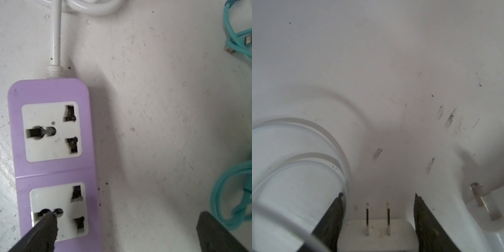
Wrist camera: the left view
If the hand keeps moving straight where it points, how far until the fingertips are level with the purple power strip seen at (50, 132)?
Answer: 0.033 meters
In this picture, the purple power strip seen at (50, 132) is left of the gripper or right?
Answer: left
